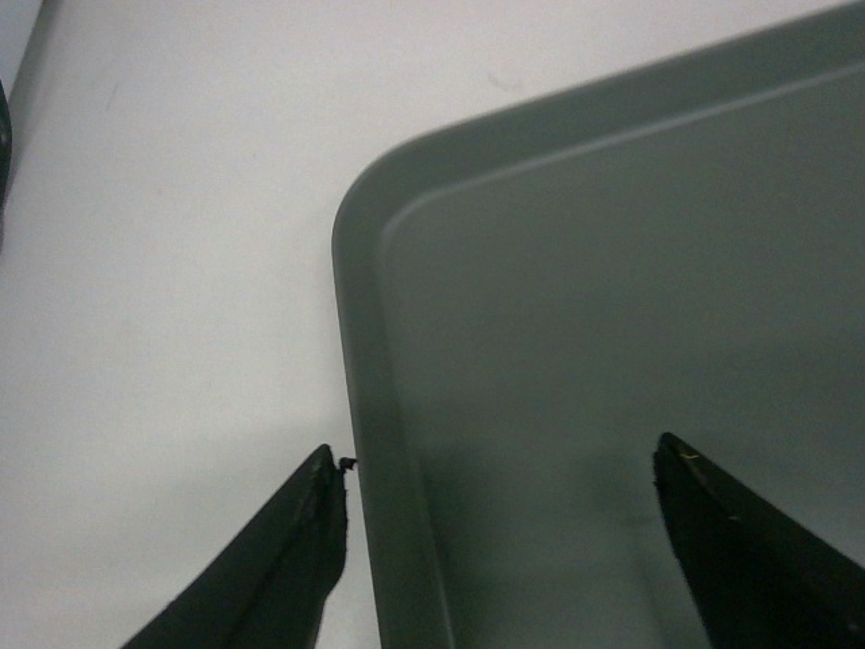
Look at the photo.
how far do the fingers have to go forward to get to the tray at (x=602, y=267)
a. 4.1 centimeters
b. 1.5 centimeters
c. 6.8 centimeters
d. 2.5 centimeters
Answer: c
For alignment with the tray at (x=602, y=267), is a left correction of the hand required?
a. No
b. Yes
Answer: a
